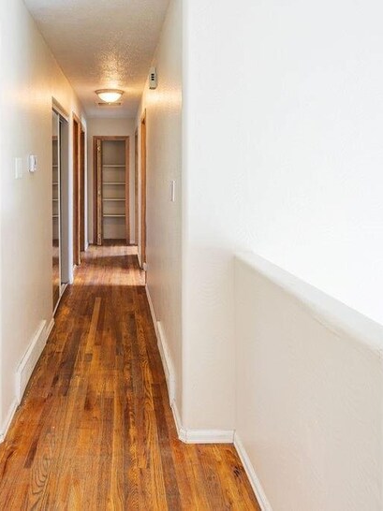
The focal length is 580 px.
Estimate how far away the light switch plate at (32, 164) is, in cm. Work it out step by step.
Edge pixels: (32, 154), (32, 172)
True size ≈ 10.9 cm
Size in the image = 172 - 154 = 18 px
Depth = focal length * true size / size in the image = 580 * 10.9 / 18 = 351.2 cm
